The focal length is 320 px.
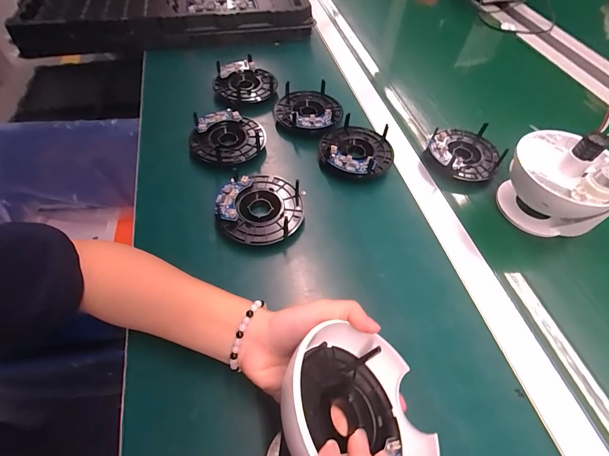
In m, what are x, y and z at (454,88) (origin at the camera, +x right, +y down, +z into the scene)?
(0.477, -0.444, 1.027)

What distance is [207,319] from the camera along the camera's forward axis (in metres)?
0.26

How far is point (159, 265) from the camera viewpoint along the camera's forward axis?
300mm

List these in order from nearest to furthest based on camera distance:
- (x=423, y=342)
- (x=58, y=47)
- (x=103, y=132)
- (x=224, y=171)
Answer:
(x=423, y=342) → (x=224, y=171) → (x=58, y=47) → (x=103, y=132)

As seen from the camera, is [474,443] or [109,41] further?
[109,41]

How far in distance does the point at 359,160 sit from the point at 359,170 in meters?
0.02

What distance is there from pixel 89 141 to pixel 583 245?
3.509 feet

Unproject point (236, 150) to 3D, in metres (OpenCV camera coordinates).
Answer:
(-0.092, -0.104, 0.437)

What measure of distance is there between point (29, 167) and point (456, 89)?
1202 millimetres

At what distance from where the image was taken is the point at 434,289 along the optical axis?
1.153 feet

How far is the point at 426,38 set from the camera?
3.672ft

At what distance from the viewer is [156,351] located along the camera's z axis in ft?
0.92

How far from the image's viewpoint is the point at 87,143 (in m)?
0.74

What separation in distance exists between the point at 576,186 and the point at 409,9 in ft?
4.00

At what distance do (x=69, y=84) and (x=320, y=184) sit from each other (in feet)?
4.16

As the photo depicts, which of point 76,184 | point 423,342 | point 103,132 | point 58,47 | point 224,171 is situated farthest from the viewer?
point 76,184

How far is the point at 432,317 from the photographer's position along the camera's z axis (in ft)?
1.10

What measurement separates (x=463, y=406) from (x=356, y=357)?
0.12 m

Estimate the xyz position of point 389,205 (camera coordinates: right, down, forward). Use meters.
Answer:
(0.107, -0.028, 0.405)

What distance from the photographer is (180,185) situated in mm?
416

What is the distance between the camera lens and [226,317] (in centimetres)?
25.9

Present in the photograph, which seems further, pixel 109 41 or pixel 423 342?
pixel 109 41

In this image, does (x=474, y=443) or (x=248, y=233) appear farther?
(x=248, y=233)
